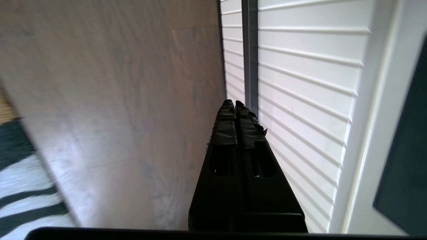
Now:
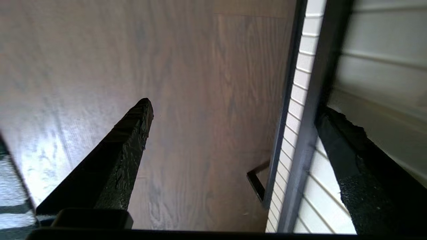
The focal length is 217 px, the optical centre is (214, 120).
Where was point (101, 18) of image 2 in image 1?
[88, 44]
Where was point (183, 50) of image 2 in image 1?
[151, 58]
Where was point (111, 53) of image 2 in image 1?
[99, 67]
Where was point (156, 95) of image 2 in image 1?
[137, 93]
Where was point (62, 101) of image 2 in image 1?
[69, 107]
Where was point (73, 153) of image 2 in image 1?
[83, 144]
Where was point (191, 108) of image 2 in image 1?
[164, 100]
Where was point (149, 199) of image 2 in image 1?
[145, 174]
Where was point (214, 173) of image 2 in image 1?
[192, 148]
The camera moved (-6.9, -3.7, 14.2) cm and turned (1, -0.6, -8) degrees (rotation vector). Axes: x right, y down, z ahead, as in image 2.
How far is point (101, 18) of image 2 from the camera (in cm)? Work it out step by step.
In image 1: (88, 44)
Lens distortion: small
With the camera's turn undone = (88, 44) rotated by (-1, 0.6, 8) degrees = (103, 32)
Parallax in y = 32 − 18 = 14 px
Pixels from centre = 32 − 120 = -88 px
Depth = (focal length × move down − pixels from centre × move ahead) / parallax = (217 × (-3.7) − (-88) × 14.2) / 14 = (-802.9 − (-1249.6)) / 14 = 446.7 / 14 = 31.9 cm
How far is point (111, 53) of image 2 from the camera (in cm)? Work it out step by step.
In image 1: (99, 67)
Lens distortion: small
With the camera's turn undone = (99, 67) rotated by (-1, 0.6, 8) degrees = (111, 56)
Parallax in y = 56 − 53 = 3 px, too small to triangulate
Depth by eye ≈ 34.0 cm
